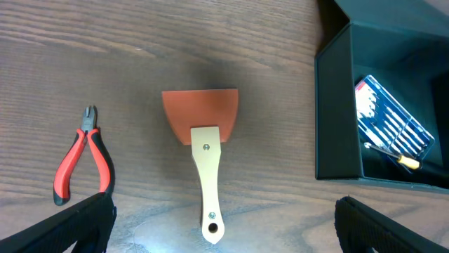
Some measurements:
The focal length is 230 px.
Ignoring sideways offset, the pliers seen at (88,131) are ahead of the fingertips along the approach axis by 15.7cm.
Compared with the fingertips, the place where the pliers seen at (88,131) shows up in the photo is higher.
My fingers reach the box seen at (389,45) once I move 21.2cm right, 3.8cm up and 24.0cm forward.
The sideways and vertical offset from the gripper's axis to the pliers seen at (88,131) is 15.6cm left and 4.5cm down.
